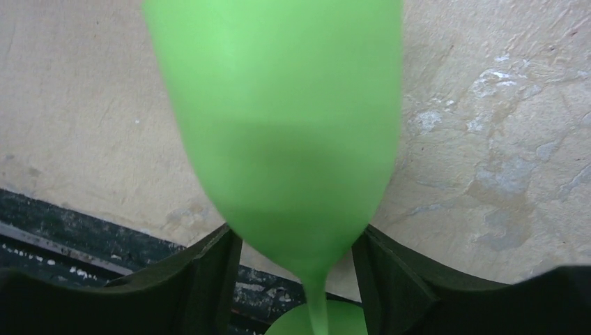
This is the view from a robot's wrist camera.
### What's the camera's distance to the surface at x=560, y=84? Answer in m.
0.130 meters.

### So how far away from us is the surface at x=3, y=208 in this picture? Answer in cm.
20.8 centimeters.

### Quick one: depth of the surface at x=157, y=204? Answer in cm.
18.1 centimeters.

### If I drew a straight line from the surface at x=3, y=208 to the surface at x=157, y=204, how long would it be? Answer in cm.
12.3 centimeters.

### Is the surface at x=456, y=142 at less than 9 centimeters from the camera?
No.

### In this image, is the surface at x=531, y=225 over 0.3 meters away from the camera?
No.

